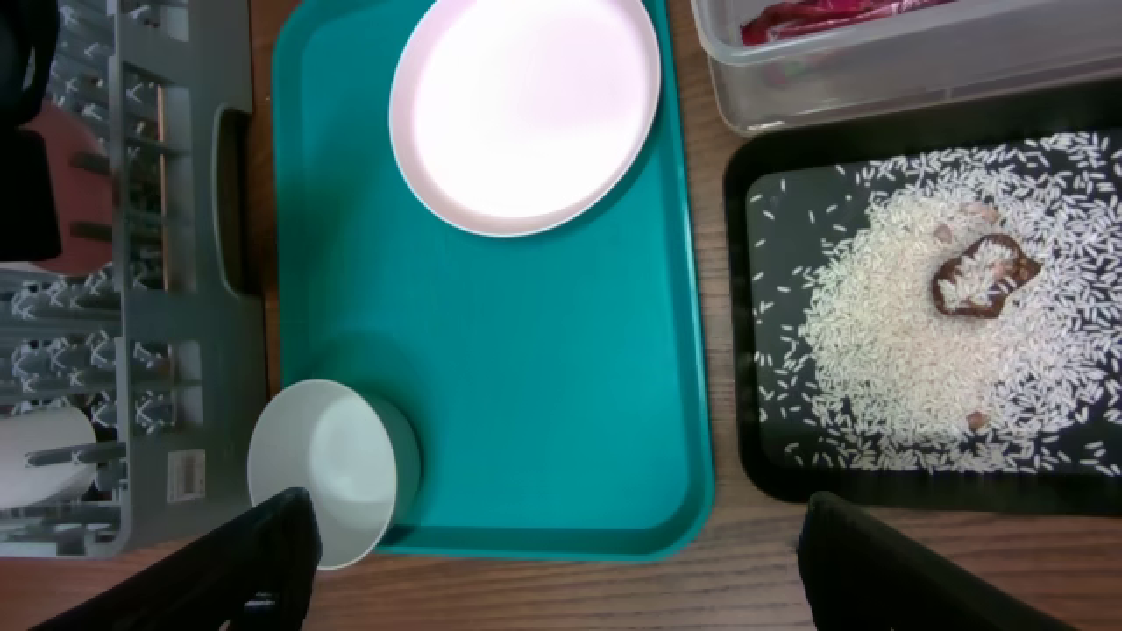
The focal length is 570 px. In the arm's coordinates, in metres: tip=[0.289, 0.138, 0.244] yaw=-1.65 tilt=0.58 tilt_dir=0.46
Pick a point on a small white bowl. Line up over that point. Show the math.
Small white bowl: at (333, 446)
Where the gripper would land: (693, 398)
Offset right in the picture ≈ -0.254 m
Offset up in the picture ≈ -0.044 m
Picture right, in the arm's axes = (cos(yaw), sin(yaw)) = (cos(-1.65), sin(-1.65)) = (-0.079, -0.997)
Picture up, in the arm's axes = (-sin(yaw), cos(yaw)) = (0.997, -0.079)
Move = offset right × picture right + offset up × picture up = -0.254 × (-0.079, -0.997) + (-0.044) × (0.997, -0.079) = (-0.024, 0.257) m
Goal = tip + move = (0.289, 0.138) + (-0.024, 0.257) = (0.265, 0.395) m
Length of the move = √((-0.024)² + 0.257²) = 0.258 m
Lined up before moving (within 0.02 m)? 0.258 ≥ 0.02, so no
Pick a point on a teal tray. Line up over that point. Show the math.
Teal tray: at (523, 339)
Where the gripper would land: (693, 398)
Offset right in the picture ≈ -0.108 m
Offset up in the picture ≈ 0.034 m
Picture right, in the arm's axes = (cos(yaw), sin(yaw)) = (cos(-1.65), sin(-1.65)) = (-0.079, -0.997)
Picture up, in the arm's axes = (-sin(yaw), cos(yaw)) = (0.997, -0.079)
Move = offset right × picture right + offset up × picture up = -0.108 × (-0.079, -0.997) + 0.034 × (0.997, -0.079) = (0.042, 0.105) m
Goal = tip + move = (0.289, 0.138) + (0.042, 0.105) = (0.331, 0.243) m
Length of the move = √(0.042² + 0.105²) = 0.113 m
Lined up before moving (within 0.02 m)? 0.113 ≥ 0.02, so no
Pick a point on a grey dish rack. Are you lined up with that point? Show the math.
Grey dish rack: at (134, 340)
Where the gripper would land: (693, 398)
Offset right in the picture ≈ -0.336 m
Offset up in the picture ≈ 0.030 m
Picture right, in the arm's axes = (cos(yaw), sin(yaw)) = (cos(-1.65), sin(-1.65)) = (-0.079, -0.997)
Picture up, in the arm's axes = (-sin(yaw), cos(yaw)) = (0.997, -0.079)
Move = offset right × picture right + offset up × picture up = -0.336 × (-0.079, -0.997) + 0.030 × (0.997, -0.079) = (0.056, 0.333) m
Goal = tip + move = (0.289, 0.138) + (0.056, 0.333) = (0.345, 0.471) m
Length of the move = √(0.056² + 0.333²) = 0.338 m
Lined up (within 0.02 m)? 0.338 ≥ 0.02, so no
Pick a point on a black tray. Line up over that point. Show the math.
Black tray: at (1073, 107)
Where the gripper would land: (693, 398)
Offset right in the picture ≈ 0.182 m
Offset up in the picture ≈ 0.146 m
Picture right, in the arm's axes = (cos(yaw), sin(yaw)) = (cos(-1.65), sin(-1.65)) = (-0.079, -0.997)
Picture up, in the arm's axes = (-sin(yaw), cos(yaw)) = (0.997, -0.079)
Move = offset right × picture right + offset up × picture up = 0.182 × (-0.079, -0.997) + 0.146 × (0.997, -0.079) = (0.131, -0.193) m
Goal = tip + move = (0.289, 0.138) + (0.131, -0.193) = (0.420, -0.055) m
Length of the move = √(0.131² + (-0.193)²) = 0.233 m
Lined up before moving (within 0.02 m)? 0.233 ≥ 0.02, so no
